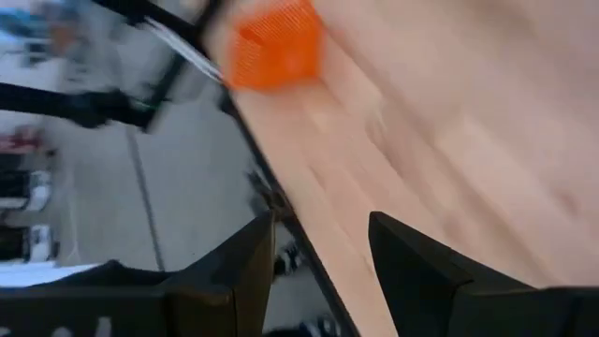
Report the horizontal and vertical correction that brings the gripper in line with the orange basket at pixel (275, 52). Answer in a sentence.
The move is 48 millimeters left and 63 millimeters up.
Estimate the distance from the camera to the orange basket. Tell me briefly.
About 500 millimeters from the camera.
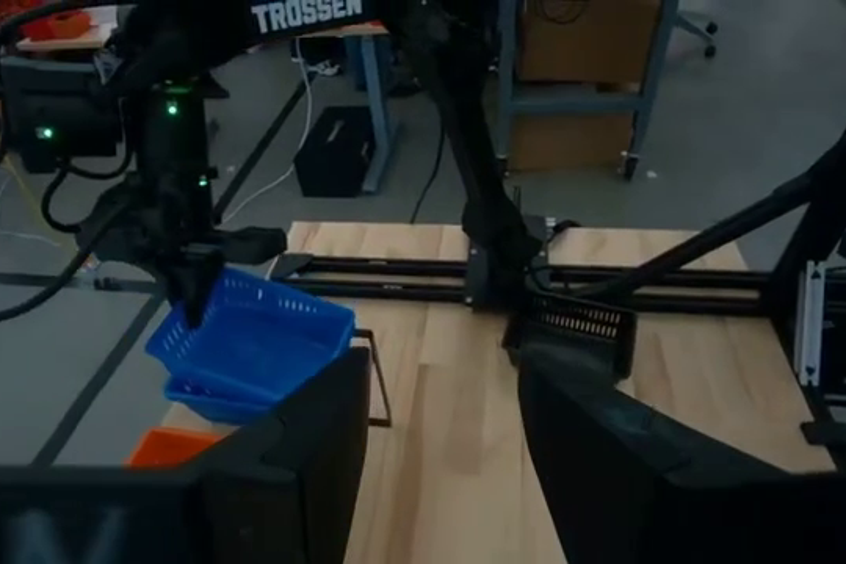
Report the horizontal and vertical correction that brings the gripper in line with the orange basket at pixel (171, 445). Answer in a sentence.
The move is 204 millimeters left and 209 millimeters down.
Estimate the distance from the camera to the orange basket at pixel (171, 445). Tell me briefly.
About 415 millimeters from the camera.
